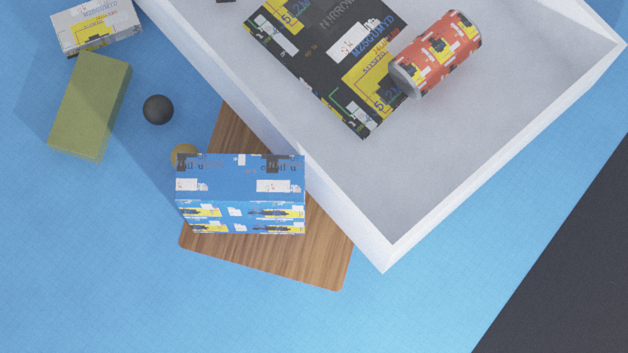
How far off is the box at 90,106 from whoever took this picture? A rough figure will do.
Around 5 feet.
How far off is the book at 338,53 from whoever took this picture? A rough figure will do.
Around 5 feet.
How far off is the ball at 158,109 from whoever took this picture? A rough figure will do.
Around 5 feet.
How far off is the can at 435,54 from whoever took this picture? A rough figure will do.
Around 5 feet.
